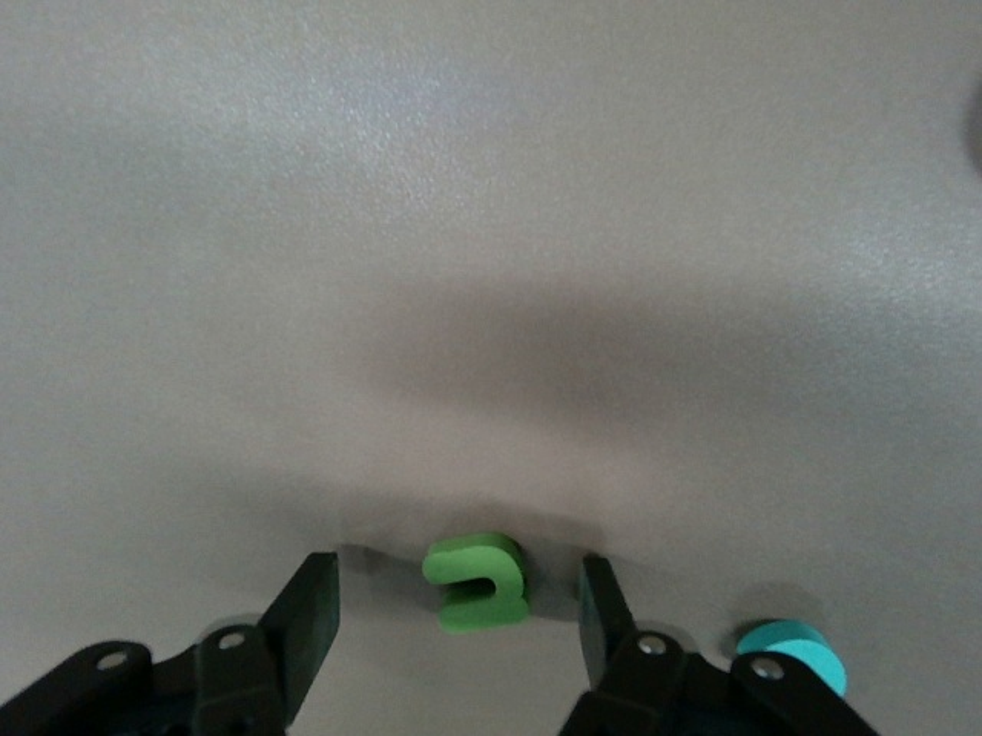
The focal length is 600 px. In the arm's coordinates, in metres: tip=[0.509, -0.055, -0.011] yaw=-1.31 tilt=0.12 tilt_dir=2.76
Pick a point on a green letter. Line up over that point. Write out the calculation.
Green letter: pixel (479, 583)
Going straight down, the gripper lands at: (458, 599)
Gap right in the image ~ 0.007 m
Gap up in the image ~ 0.008 m
Image right, in the arm's axes = (cos(yaw), sin(yaw)) = (cos(-1.31), sin(-1.31)) = (0.258, -0.966)
Image up, in the arm's axes = (-sin(yaw), cos(yaw)) = (0.966, 0.258)
Move = gap right * image right + gap up * image up = 0.007 * (0.258, -0.966) + 0.008 * (0.966, 0.258) = (0.010, -0.005) m
New position = tip + move = (0.509, -0.055) + (0.010, -0.005) = (0.519, -0.060) m
Length of the move = sqrt(0.010**2 + (-0.005)**2) = 0.011 m
Lined up to begin with (within 0.02 m)? 0.011 < 0.02, so yes
